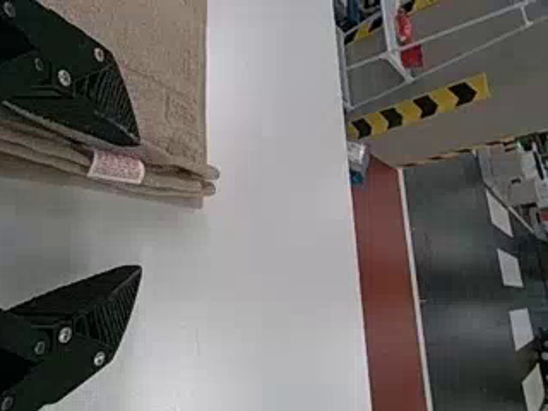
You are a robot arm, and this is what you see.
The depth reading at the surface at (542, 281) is 9.26 m.
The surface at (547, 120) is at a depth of 2.14 m.
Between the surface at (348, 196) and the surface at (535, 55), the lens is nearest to the surface at (348, 196).
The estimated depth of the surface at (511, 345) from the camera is 5.06 m.
